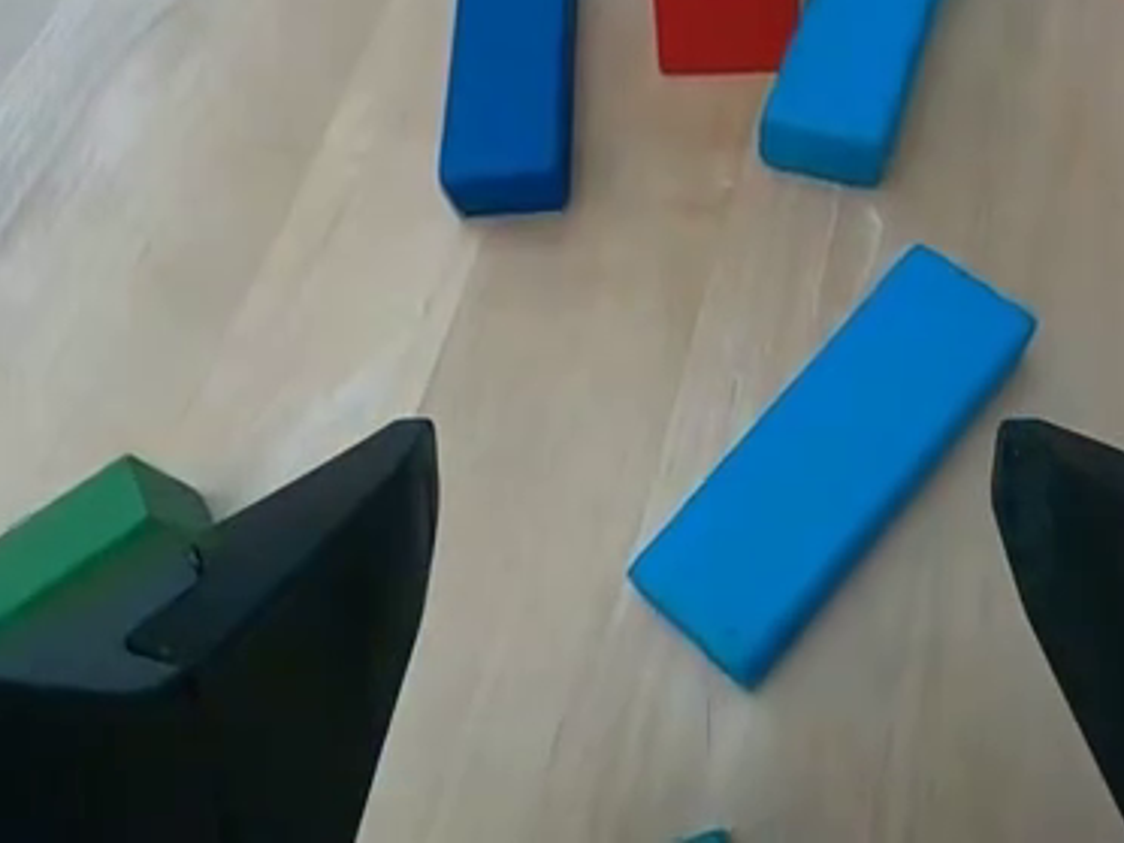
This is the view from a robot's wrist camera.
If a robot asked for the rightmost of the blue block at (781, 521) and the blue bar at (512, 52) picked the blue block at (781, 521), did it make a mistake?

no

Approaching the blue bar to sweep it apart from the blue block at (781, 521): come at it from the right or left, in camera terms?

right

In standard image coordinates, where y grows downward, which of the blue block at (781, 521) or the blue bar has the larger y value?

the blue block

